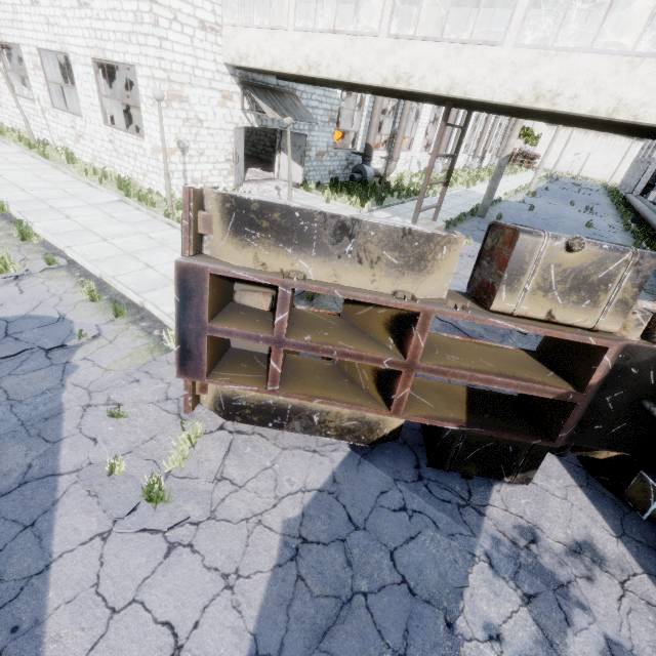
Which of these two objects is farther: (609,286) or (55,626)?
(609,286)

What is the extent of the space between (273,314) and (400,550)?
300 cm

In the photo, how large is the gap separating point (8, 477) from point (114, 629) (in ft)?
6.73

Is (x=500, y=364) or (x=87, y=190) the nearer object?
(x=500, y=364)

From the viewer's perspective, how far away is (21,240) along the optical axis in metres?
7.75

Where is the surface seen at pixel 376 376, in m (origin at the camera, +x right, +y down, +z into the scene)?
(0.59, 0.59, 3.96)

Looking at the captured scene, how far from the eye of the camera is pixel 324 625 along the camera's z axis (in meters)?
2.90

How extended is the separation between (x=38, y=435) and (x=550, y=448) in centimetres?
634

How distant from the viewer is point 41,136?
16578 mm

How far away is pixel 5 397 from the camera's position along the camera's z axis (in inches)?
169

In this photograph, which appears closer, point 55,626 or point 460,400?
point 55,626

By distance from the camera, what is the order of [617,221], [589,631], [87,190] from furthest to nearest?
1. [617,221]
2. [87,190]
3. [589,631]

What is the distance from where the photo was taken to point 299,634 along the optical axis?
2826 mm

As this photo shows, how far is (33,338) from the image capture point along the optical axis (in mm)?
5230

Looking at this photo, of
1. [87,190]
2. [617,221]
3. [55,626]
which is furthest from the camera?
[617,221]

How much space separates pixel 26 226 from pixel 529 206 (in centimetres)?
2885

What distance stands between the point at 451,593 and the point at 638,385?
299 cm

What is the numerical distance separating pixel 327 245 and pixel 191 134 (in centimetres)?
1178

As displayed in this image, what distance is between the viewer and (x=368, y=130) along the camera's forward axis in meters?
19.5

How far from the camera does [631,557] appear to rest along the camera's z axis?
12.6 feet

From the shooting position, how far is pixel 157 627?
8.94 feet

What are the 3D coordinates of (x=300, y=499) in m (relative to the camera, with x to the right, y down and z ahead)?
(-0.31, 1.98, 3.79)

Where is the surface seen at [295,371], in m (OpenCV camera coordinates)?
(-0.42, 0.57, 4.29)
